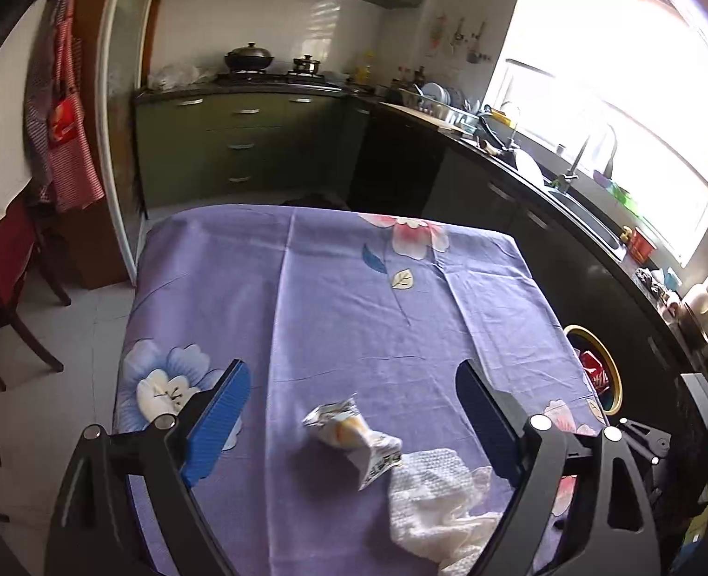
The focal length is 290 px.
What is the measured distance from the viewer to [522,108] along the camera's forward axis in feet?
3.912

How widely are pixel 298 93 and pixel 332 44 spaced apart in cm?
73.7

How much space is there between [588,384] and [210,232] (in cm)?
62.1

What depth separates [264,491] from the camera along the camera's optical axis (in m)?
0.176

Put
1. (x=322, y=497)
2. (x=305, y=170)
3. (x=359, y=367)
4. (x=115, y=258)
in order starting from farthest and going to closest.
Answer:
(x=305, y=170) → (x=115, y=258) → (x=359, y=367) → (x=322, y=497)

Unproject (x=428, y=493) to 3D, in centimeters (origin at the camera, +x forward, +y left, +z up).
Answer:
(18.5, -6.1, -16.8)

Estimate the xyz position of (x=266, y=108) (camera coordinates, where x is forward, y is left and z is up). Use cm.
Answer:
(133.5, 49.5, 101.3)

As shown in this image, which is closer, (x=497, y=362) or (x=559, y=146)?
(x=497, y=362)

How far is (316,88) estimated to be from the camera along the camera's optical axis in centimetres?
137.6

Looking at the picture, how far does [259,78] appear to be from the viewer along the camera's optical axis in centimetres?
132.9

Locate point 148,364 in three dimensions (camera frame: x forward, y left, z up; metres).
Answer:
(0.216, 0.198, -0.073)

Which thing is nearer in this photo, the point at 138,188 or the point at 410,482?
the point at 410,482

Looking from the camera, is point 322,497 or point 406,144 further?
point 406,144

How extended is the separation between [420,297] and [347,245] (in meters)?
0.129

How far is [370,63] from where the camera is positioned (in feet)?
5.763

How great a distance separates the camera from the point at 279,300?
31.8 cm

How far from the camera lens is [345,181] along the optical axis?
1.741m

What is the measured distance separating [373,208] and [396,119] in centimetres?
52.6

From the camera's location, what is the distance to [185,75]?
3.659ft

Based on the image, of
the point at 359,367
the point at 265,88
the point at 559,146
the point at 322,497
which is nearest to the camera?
the point at 322,497

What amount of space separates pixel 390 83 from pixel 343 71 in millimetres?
397

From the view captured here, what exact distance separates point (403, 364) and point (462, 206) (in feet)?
3.095

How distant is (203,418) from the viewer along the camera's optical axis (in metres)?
0.073
